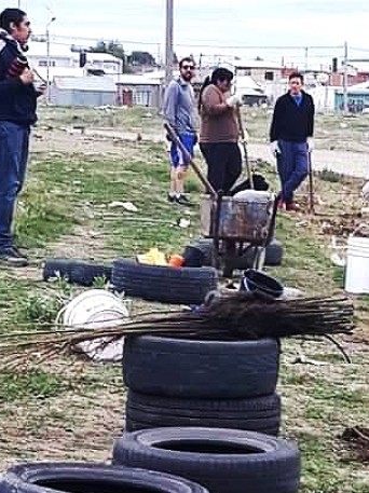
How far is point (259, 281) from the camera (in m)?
8.50
